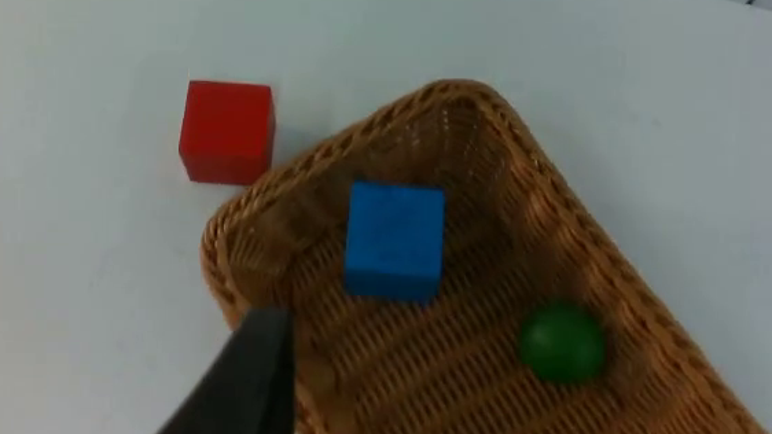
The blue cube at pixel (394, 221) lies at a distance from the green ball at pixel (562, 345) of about 10 centimeters.
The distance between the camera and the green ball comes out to 43 centimeters.
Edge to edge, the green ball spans 4 centimeters.
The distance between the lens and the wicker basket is 45 centimeters.
